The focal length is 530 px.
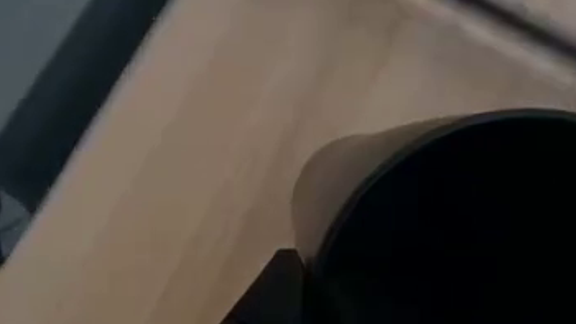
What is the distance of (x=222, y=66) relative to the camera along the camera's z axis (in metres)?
0.25

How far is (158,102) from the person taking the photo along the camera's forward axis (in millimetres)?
249

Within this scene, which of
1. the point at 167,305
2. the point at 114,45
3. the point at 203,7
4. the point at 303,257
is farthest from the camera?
the point at 114,45

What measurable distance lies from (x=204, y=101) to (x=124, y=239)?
0.07 m

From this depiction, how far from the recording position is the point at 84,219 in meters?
0.24

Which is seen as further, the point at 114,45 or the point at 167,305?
the point at 114,45

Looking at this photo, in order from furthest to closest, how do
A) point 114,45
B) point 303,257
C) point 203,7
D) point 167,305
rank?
point 114,45
point 203,7
point 167,305
point 303,257

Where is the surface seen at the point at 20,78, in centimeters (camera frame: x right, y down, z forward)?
(-67.6, -21.1, 132.0)

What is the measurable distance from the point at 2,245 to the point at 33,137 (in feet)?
2.09

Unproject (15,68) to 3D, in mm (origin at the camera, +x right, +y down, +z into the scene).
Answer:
(-691, -237, 1325)

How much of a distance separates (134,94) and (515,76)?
17.6 cm

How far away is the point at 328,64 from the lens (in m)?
0.25

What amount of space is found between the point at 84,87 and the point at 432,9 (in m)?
0.62

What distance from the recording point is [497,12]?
0.737 feet

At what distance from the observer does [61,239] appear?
0.24 metres

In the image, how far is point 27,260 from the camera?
0.786ft

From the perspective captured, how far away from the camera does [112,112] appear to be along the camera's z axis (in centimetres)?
25.0

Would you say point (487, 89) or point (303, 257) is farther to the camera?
point (487, 89)

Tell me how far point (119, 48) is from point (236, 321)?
753mm

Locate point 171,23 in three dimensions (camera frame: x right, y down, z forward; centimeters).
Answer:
(-5.6, -6.6, 25.5)

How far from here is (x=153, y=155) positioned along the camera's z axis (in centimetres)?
24.5

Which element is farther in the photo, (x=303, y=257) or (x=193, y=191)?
(x=193, y=191)

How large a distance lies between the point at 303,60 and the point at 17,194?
64.8cm
